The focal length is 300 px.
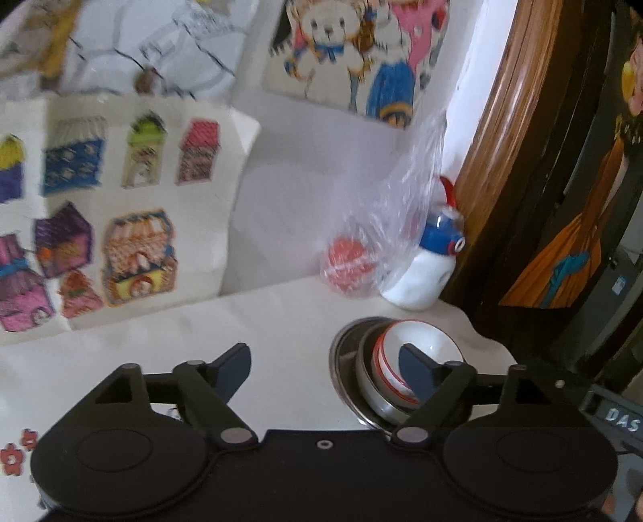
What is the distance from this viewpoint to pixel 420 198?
0.328 meters

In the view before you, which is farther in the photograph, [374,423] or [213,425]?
[374,423]

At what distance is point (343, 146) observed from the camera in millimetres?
340

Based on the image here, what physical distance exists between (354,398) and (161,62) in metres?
0.323

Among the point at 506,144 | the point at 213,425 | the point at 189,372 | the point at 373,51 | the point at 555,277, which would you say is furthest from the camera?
the point at 555,277

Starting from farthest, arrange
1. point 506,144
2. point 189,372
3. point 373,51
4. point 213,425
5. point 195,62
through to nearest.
point 506,144 → point 373,51 → point 195,62 → point 189,372 → point 213,425

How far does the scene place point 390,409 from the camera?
0.235 m

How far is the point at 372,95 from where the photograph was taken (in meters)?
0.314

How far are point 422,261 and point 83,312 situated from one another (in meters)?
0.412

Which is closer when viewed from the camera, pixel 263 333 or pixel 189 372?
pixel 189 372

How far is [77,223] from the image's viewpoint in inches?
7.47

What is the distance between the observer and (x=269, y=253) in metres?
0.369

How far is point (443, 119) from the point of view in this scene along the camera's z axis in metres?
0.293

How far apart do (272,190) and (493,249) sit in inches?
18.40

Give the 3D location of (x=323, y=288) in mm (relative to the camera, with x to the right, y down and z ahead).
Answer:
(-1, 16, 426)

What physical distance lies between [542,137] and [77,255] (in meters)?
0.694

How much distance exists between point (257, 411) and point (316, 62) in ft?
1.111

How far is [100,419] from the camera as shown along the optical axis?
0.053 m

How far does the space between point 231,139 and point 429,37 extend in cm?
31.0

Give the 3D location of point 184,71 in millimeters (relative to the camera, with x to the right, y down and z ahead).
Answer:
(-112, -164, 179)

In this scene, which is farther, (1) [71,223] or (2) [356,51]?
(2) [356,51]

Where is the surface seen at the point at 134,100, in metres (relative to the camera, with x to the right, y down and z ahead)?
(-0.147, -0.137, 0.168)

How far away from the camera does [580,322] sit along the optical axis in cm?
109.7
